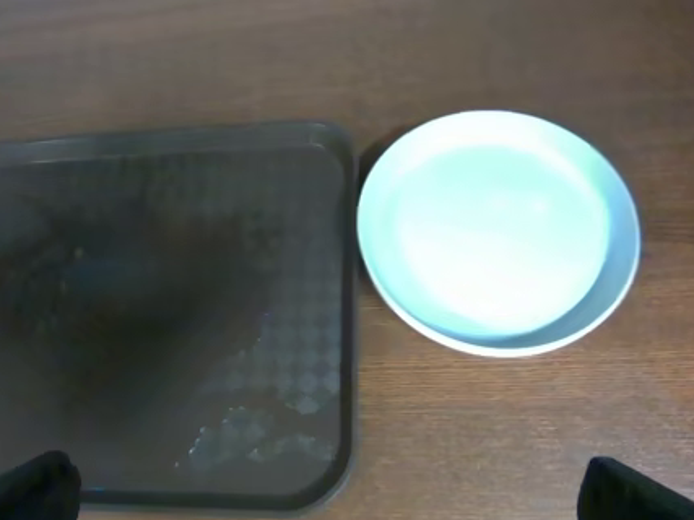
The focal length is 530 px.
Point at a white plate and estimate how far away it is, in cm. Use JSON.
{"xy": [501, 231], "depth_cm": 38.7}
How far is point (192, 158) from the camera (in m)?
0.460
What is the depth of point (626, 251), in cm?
35.2
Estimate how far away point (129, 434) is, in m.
0.369
